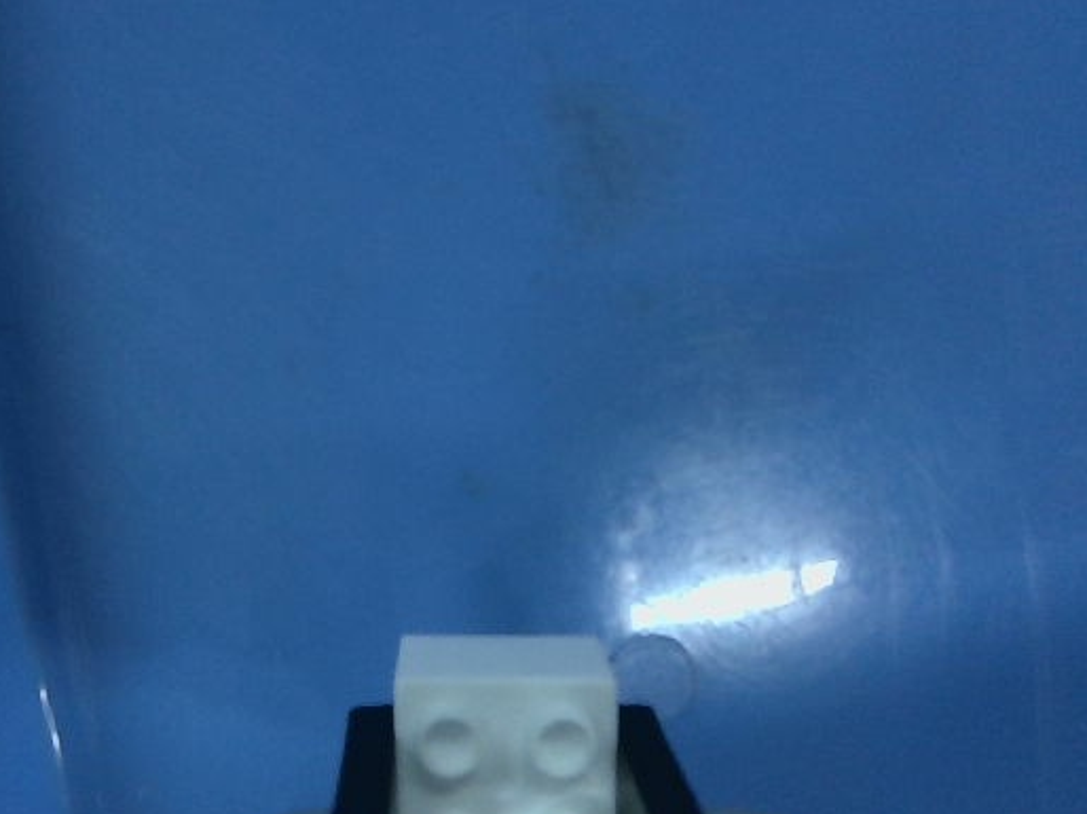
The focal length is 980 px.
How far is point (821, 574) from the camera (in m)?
0.178
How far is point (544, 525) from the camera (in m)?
0.173
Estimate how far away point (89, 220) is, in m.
0.163
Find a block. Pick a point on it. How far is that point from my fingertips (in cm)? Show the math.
Where the fingertips would meet: at (510, 756), depth ≈ 16.0 cm
Block: at (506, 719), depth ≈ 14.6 cm
Ahead = object depth - fingertip depth = 14.6 - 16.0 = -1.4 cm
Right of the fingertips ≈ -0.2 cm
Down from the fingertips ≈ -1.1 cm
Straight-line distance = sqrt(ahead^2 + right^2 + down^2) = sqrt((-1.4)^2 + (-0.2)^2 + (-1.1)^2) = 1.8 cm
